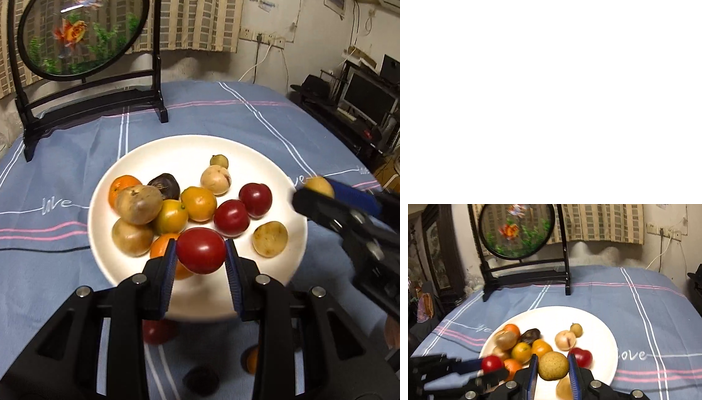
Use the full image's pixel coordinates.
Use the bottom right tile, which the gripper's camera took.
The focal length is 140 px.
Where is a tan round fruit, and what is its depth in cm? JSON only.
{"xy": [553, 366], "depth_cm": 10.5}
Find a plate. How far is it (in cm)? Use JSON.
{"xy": [601, 338], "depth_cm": 25.4}
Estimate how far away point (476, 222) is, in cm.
38.5
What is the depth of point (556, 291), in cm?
47.8
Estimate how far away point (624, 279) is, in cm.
45.1
